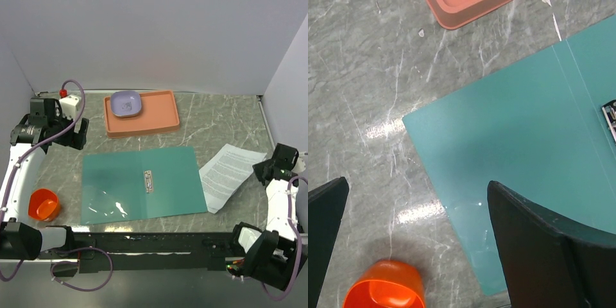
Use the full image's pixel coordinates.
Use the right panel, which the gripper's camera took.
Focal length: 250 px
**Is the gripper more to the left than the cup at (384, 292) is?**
no

